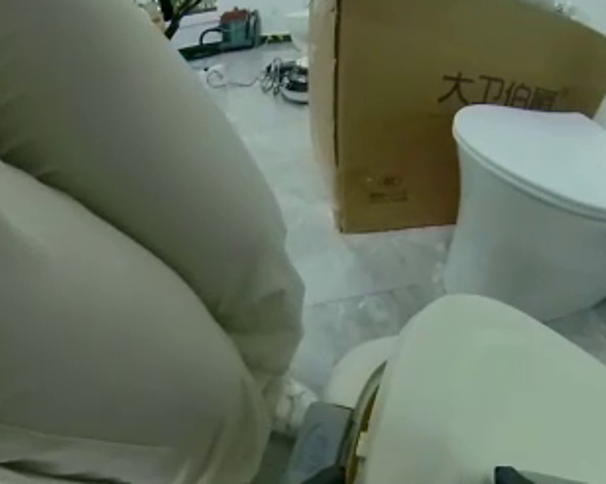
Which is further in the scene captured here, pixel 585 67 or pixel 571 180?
pixel 585 67

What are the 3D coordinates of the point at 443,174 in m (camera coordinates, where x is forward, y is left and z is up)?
(0.745, -0.357, 0.197)

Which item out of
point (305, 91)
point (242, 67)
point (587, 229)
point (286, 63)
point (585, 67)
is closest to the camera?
point (587, 229)

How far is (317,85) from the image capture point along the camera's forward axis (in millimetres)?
853

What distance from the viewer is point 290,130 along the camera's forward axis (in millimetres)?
1473

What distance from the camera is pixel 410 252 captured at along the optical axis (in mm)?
803

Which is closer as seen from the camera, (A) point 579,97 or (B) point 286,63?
(A) point 579,97

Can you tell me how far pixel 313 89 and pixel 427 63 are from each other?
16.71 inches

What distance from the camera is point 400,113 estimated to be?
0.653 metres

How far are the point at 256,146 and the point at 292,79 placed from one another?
63.3 cm

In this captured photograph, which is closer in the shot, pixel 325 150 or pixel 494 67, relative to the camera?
pixel 494 67

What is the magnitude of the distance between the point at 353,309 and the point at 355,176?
1.094 feet

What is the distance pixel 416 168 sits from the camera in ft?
2.426

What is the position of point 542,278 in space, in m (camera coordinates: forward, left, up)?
(0.429, -0.433, -0.046)

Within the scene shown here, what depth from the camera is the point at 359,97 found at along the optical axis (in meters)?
0.637

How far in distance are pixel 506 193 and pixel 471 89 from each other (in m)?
0.381

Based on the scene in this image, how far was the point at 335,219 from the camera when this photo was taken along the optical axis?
90.5 cm

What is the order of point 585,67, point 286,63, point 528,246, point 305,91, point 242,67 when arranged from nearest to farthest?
point 528,246, point 585,67, point 305,91, point 286,63, point 242,67

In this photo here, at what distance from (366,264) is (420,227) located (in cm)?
22.0

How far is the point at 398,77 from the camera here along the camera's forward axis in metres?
0.604

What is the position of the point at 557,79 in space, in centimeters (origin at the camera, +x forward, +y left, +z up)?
(55.0, -56.9, 45.7)

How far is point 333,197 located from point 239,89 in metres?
1.652

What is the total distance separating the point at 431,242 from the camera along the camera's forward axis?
0.818 metres
